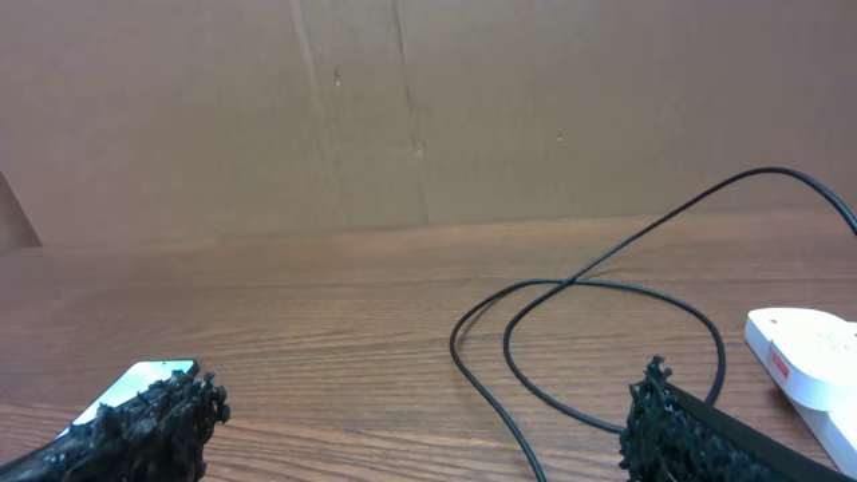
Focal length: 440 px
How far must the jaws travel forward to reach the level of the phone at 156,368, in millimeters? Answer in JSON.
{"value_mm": 259}
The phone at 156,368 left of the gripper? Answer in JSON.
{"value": true}
